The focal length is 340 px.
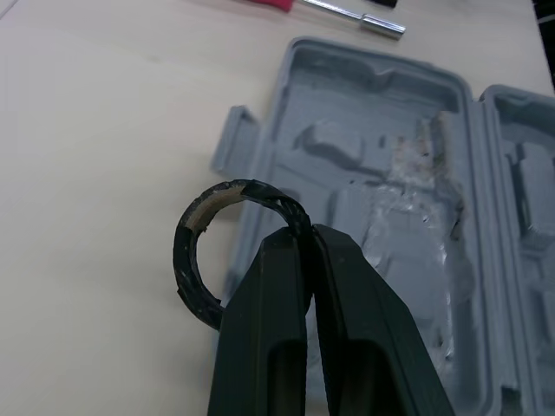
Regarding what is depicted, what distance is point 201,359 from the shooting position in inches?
5.72

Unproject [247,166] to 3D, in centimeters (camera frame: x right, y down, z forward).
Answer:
(-1.4, -2.2, 17.1)

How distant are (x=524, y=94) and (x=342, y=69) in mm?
117

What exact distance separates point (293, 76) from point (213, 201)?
147 mm

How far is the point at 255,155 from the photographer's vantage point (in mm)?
175

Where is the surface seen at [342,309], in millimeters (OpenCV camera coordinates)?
(12, 18, 62)

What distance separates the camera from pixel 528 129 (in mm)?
214

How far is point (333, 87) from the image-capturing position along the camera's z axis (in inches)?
8.45

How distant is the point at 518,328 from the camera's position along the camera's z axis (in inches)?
5.92

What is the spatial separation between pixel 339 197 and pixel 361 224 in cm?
1.8

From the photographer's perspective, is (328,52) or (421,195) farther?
(328,52)

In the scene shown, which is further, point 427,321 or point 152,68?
point 152,68

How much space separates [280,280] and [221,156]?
0.11 meters

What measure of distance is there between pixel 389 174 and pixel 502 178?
0.210 ft

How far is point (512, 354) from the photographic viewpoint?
0.484 feet

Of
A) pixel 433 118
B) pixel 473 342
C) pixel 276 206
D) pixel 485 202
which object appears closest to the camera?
pixel 276 206

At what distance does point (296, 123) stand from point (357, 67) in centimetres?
6.6

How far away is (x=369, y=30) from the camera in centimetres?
25.6

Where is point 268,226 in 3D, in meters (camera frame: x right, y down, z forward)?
(-0.004, 0.007, 0.164)

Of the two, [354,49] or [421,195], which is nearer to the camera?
[421,195]

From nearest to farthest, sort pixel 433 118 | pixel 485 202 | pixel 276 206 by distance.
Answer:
pixel 276 206 < pixel 485 202 < pixel 433 118

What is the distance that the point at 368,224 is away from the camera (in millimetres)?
172

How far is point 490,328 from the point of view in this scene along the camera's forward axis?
0.15 m
